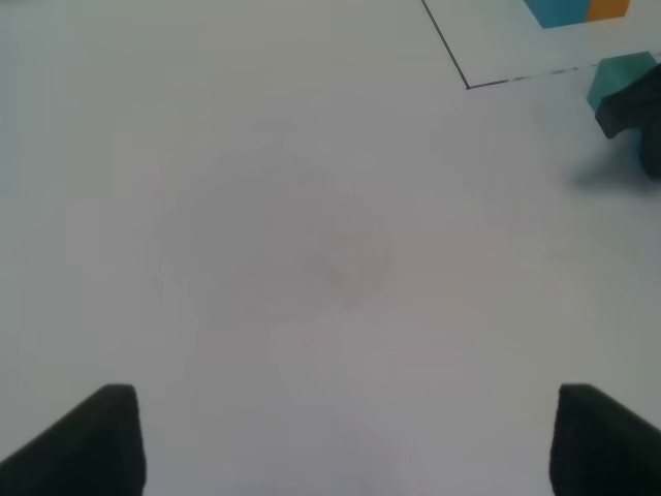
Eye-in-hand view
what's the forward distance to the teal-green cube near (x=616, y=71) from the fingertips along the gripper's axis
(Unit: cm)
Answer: About 39.2 centimetres.
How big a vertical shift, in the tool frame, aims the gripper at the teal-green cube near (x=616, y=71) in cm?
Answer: Roughly 1.3 centimetres up.
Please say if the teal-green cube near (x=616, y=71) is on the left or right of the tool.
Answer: Right, that's it.
